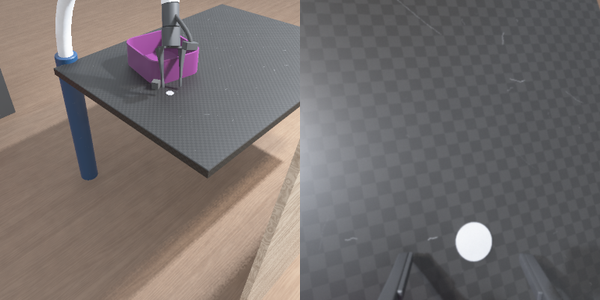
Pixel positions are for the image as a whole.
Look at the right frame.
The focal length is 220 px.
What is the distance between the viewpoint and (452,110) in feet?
0.547

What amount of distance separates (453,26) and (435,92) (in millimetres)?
61

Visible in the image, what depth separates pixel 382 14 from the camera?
17.4cm

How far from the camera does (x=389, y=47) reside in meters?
0.168

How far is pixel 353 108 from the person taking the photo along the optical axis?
150 mm

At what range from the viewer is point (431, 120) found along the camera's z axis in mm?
161

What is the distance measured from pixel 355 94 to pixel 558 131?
0.529 feet

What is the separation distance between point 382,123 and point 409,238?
0.260ft

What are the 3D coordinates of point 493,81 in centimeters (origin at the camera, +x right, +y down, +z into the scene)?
(3.5, -5.5, 18.2)

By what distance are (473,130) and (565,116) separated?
8.7 cm

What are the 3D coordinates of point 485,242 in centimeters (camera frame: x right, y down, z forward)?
(2.5, 6.4, 14.4)

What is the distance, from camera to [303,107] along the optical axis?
0.142 metres

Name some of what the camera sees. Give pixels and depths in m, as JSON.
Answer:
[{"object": "coin", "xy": [473, 242], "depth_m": 0.142}]

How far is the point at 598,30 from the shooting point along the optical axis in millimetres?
228

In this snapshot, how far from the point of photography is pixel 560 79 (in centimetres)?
20.0
